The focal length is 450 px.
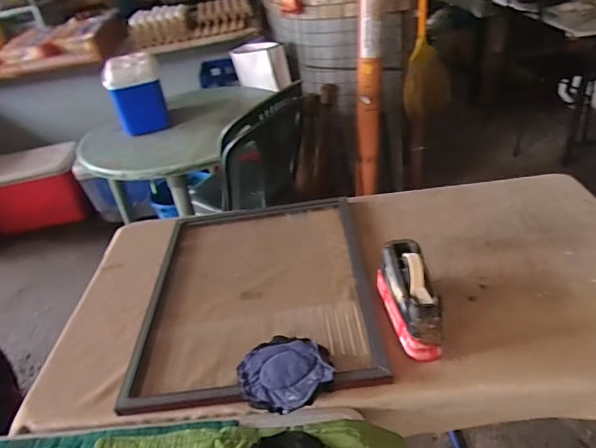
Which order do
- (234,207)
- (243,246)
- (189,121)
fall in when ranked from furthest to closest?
(189,121) → (234,207) → (243,246)

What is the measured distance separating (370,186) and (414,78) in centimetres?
54.6

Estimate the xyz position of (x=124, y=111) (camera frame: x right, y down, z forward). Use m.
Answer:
(-0.733, -0.476, 1.898)

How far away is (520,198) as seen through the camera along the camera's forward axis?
1.110 metres

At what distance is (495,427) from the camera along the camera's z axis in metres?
1.394

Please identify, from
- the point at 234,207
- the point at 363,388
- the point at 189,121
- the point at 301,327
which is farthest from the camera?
the point at 189,121

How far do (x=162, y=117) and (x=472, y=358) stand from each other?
1683 millimetres

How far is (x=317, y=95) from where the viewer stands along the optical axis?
230.3 centimetres

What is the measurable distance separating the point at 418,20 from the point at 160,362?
177.0cm

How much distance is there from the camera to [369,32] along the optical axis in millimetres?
1864

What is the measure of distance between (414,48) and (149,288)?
1.615 m

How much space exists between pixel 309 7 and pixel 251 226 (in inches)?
52.01

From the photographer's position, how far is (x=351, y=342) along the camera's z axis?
81.7 cm

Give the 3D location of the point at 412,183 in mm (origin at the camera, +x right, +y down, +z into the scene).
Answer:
(631, -220, 2469)

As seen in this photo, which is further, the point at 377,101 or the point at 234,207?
the point at 377,101

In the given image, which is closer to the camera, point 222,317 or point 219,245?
point 222,317

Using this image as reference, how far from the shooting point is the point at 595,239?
95.9 cm

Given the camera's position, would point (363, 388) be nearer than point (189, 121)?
Yes

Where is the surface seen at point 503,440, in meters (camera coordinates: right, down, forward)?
(0.633, 0.666, 1.385)

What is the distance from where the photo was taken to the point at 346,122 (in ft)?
6.986

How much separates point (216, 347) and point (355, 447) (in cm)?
31.7

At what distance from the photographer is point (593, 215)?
101.7 centimetres

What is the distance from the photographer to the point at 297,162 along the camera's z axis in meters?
2.416
